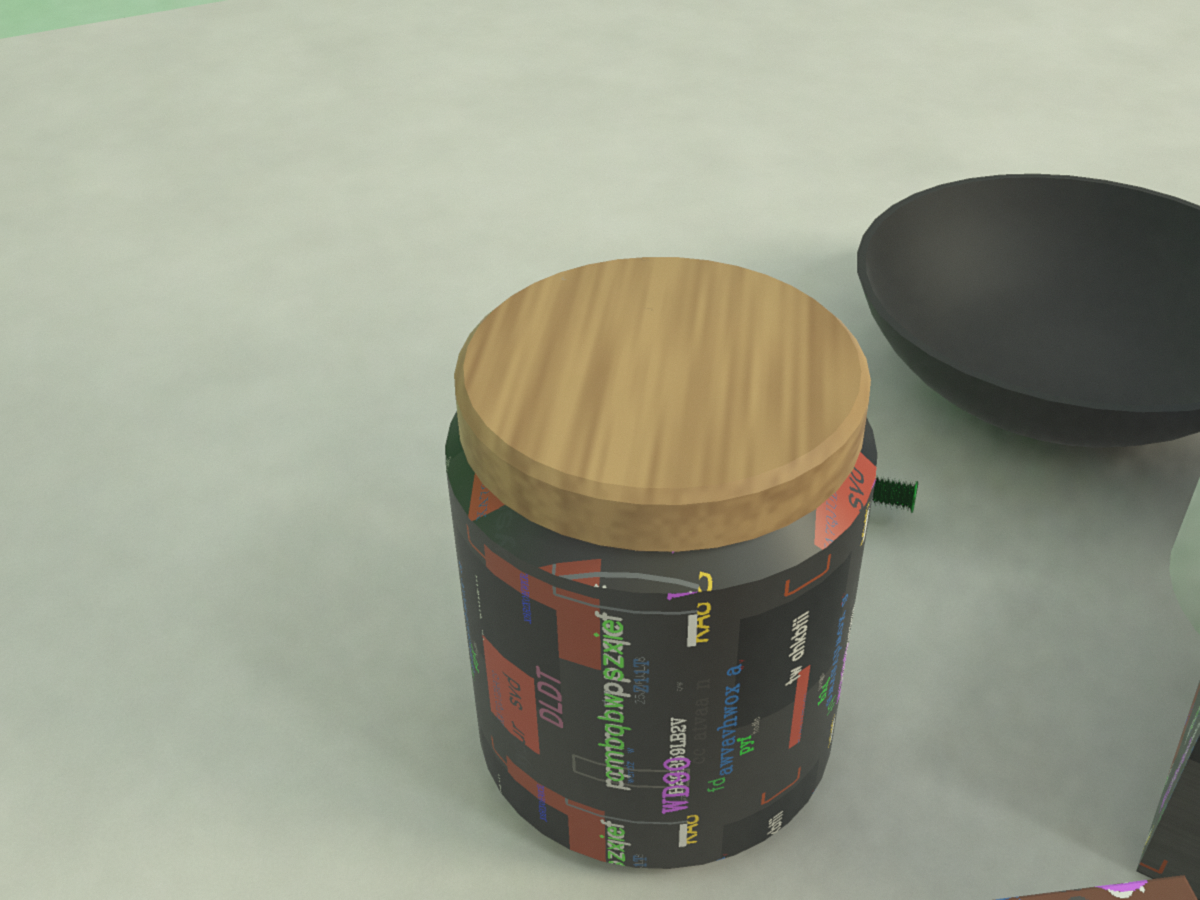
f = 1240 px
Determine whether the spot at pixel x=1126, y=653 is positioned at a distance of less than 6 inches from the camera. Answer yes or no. no
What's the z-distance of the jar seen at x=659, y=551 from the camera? around 8.7 inches
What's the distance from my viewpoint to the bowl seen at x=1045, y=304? around 17.7 inches
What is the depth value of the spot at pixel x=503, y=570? around 9.2 inches
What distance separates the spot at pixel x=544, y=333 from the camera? around 9.8 inches
